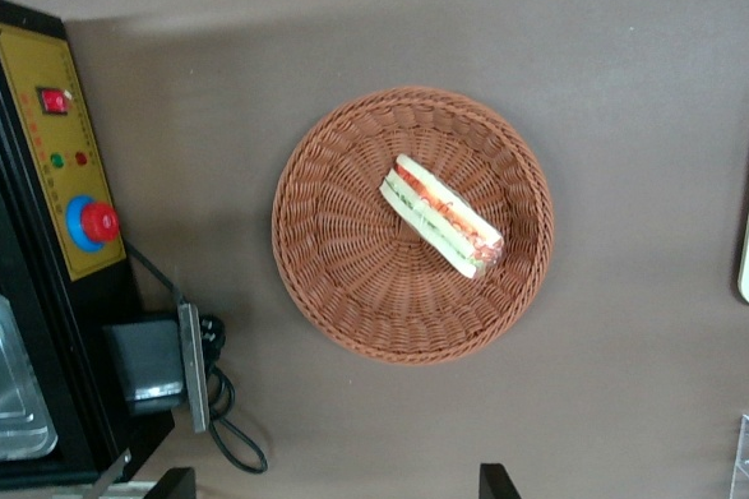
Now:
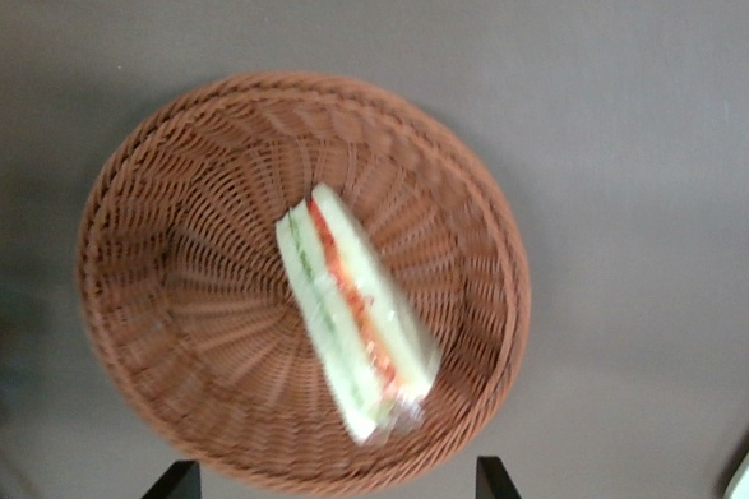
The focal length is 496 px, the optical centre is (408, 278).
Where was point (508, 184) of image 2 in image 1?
[511, 121]
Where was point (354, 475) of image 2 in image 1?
[472, 336]
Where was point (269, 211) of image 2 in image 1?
[372, 183]
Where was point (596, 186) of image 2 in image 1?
[567, 104]
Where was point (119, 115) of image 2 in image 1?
[268, 158]
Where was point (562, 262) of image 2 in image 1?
[562, 160]
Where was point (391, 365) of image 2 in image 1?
[474, 231]
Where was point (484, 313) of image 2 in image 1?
[521, 205]
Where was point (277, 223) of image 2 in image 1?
[380, 187]
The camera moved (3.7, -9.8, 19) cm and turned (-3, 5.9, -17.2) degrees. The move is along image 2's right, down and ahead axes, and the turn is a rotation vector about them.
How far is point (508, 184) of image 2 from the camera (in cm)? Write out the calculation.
Match in image 1: (511, 121)
Lens distortion: small
Without the rotation = (511, 121) rotated by (3, -5.9, 17.2) degrees = (506, 126)
Parallax in y = 126 - 184 = -58 px
Pixels from centre = 126 - 278 = -152 px
Depth = (focal length · move down - pixels from centre · move ahead) / parallax = (496 · (-9.8) - (-152) · 19) / (-58) = (-4860.8 - (-2888)) / (-58) = -1972.8 / (-58) = 34.0 cm
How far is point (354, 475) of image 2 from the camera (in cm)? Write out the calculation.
Match in image 1: (472, 336)
Lens distortion: small
Without the rotation = (472, 336) rotated by (3, -5.9, 17.2) degrees = (405, 318)
Parallax in y = 318 - 475 = -157 px
Pixels from centre = 318 - 278 = 40 px
Depth = (focal length · move down - pixels from centre · move ahead) / parallax = (496 · (-9.8) - 40 · 19) / (-157) = (-4860.8 - 760) / (-157) = -5620.8 / (-157) = 35.8 cm
